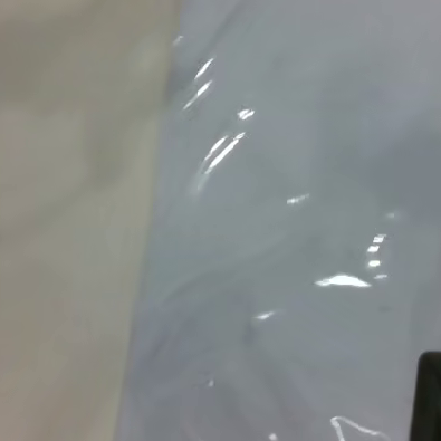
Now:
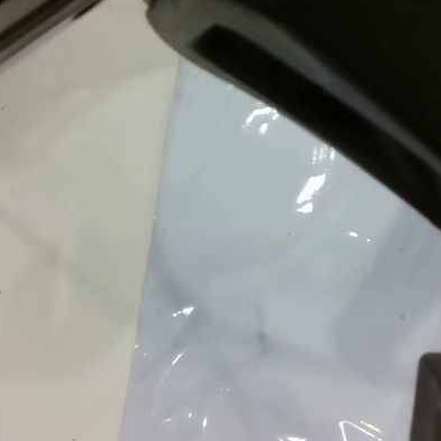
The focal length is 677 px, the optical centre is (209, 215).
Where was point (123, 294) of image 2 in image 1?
[101, 346]
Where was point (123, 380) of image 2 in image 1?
[119, 427]
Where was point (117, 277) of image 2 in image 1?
[93, 332]
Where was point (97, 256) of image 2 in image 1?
[72, 320]
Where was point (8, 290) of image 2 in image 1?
[1, 387]
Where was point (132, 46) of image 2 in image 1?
[62, 127]
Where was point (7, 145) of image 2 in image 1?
out of view
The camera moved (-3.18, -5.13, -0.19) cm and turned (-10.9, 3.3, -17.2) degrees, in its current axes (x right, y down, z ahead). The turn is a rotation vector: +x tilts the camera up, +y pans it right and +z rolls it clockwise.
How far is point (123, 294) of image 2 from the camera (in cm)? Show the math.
In image 1: (101, 346)
Lens distortion: small
With the camera's turn undone = (101, 346) rotated by (10.9, -3.3, 17.2) degrees = (48, 175)
Disparity in y = 175 - 294 = -119 px
Pixels from centre = 175 - 215 = -40 px
Depth = (focal length * move down - pixels from centre * move ahead) / disparity = (677 * (-5.13) - (-40) * (-0.19)) / (-119) = (-3473.01 - 7.6) / (-119) = -3480.61 / (-119) = 29.2 cm
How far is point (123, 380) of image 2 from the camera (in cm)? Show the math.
In image 1: (119, 427)
Lens distortion: small
With the camera's turn undone = (119, 427) rotated by (10.9, -3.3, 17.2) degrees = (45, 255)
Disparity in y = 255 - 380 = -125 px
Pixels from centre = 255 - 215 = 40 px
Depth = (focal length * move down - pixels from centre * move ahead) / disparity = (677 * (-5.13) - 40 * (-0.19)) / (-125) = (-3473.01 - (-7.6)) / (-125) = -3465.41 / (-125) = 27.7 cm
